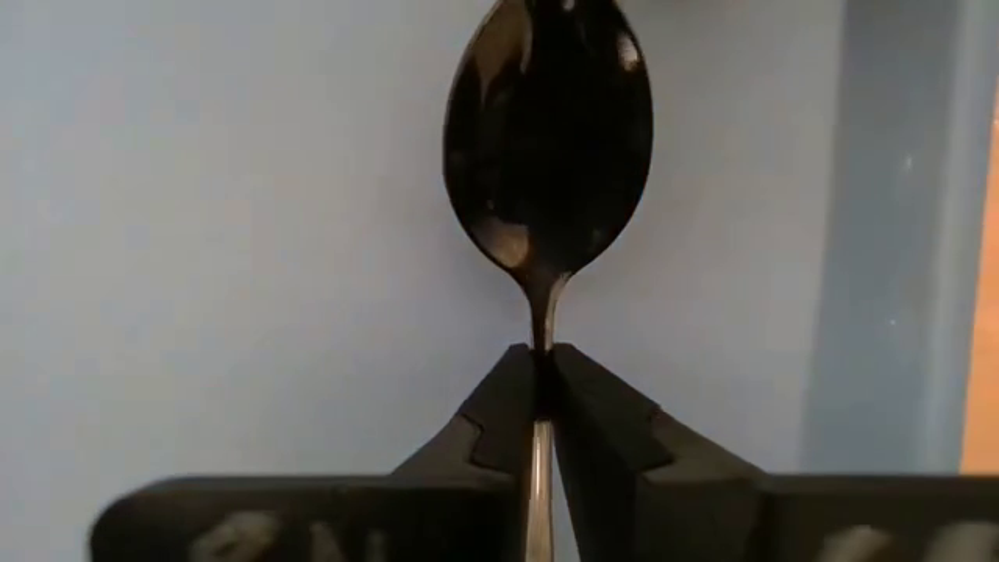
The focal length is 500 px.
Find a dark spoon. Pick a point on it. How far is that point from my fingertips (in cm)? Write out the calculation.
Where the fingertips would meet: at (547, 367), depth: about 10.9 cm
Dark spoon: at (550, 108), depth: about 9.3 cm
Forward = object depth - fingertip depth = 9.3 - 10.9 = -1.6 cm
Right of the fingertips: about -0.1 cm
Down from the fingertips: about -5.1 cm
Straight-line distance = sqrt(forward^2 + right^2 + down^2) = sqrt((-1.6)^2 + (-0.1)^2 + (-5.1)^2) = 5.3 cm
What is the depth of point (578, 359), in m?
0.09
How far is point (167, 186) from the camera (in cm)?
12.4
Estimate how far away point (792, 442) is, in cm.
12.3
